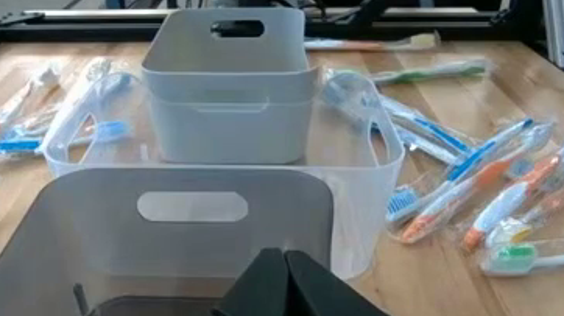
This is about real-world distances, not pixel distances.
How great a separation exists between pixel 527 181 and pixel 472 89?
0.231 metres

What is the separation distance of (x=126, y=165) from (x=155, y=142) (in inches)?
8.08

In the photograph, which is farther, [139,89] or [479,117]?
[139,89]

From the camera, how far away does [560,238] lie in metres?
0.353

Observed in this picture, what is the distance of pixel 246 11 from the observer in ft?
1.873

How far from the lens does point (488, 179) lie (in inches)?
16.28

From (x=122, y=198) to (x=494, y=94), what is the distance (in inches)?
18.37

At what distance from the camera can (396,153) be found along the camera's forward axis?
0.974ft

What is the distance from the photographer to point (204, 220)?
28.6 centimetres

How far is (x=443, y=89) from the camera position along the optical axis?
601 millimetres

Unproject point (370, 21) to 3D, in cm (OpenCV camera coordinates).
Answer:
(12.7, -20.0, 77.0)

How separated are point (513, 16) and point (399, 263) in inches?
22.51

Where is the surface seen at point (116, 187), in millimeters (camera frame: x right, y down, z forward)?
(-91, 16, 268)

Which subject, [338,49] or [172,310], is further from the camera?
[338,49]

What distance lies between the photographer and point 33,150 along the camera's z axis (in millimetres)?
435

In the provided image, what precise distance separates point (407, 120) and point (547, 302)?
0.233 m

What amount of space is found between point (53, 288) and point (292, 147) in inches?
9.21

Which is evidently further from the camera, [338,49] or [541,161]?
[338,49]

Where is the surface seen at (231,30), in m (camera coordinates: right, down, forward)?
(-0.060, -0.147, 0.592)

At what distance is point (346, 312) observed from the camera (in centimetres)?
7.5

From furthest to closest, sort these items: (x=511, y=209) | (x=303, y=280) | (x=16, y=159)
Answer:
(x=16, y=159) > (x=511, y=209) > (x=303, y=280)

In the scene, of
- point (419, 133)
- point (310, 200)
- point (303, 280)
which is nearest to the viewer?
point (303, 280)

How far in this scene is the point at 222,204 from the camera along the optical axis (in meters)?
0.291
